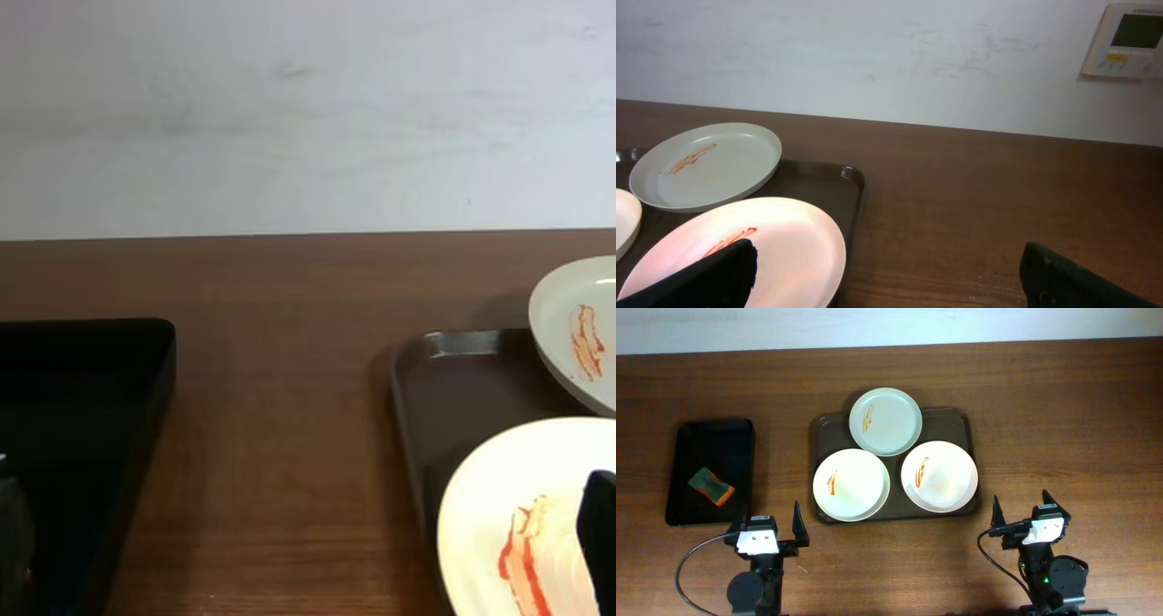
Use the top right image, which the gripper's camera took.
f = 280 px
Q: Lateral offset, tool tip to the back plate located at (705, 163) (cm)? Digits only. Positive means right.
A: -27.5
